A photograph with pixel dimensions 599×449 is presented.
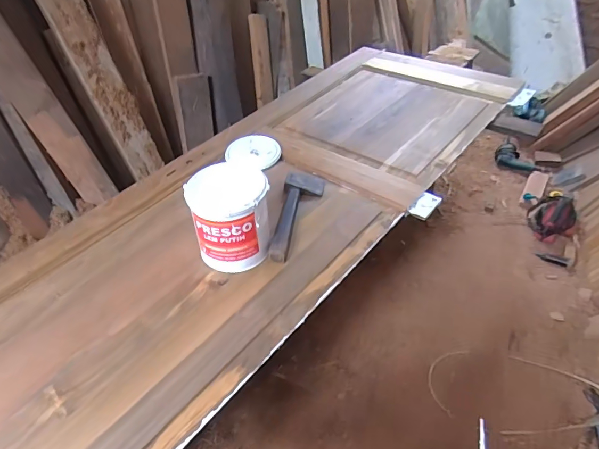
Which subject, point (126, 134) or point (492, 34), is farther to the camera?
point (492, 34)

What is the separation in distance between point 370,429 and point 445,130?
0.987m

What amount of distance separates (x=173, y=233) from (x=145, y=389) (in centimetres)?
41.2

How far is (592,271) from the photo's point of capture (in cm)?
169.8

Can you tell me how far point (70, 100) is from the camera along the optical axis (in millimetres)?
1279

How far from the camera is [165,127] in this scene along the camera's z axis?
61.92 inches

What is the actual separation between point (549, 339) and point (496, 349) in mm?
173

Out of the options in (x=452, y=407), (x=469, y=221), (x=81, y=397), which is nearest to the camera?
(x=81, y=397)

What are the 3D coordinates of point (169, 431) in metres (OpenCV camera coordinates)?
(-0.223, 0.355, 0.689)

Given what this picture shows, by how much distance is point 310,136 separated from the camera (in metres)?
1.345

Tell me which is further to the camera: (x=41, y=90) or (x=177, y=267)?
(x=41, y=90)

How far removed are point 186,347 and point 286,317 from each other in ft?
0.694

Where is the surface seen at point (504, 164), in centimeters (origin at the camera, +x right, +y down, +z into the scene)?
(100.2, -29.9, 215.1)

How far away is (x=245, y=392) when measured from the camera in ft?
4.588

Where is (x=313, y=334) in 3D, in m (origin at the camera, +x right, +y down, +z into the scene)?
(0.049, 0.414, 1.560)

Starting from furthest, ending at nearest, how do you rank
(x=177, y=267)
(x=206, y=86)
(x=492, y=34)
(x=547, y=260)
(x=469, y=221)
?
(x=492, y=34) → (x=469, y=221) → (x=547, y=260) → (x=206, y=86) → (x=177, y=267)

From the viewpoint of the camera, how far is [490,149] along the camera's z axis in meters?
2.179

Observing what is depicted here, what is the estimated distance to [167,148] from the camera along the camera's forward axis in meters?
1.585

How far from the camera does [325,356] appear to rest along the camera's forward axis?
1.509 m

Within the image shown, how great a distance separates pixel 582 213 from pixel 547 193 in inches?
6.61

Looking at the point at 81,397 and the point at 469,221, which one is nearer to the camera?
the point at 81,397

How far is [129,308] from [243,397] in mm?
683

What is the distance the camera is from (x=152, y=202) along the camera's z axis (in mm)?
1145
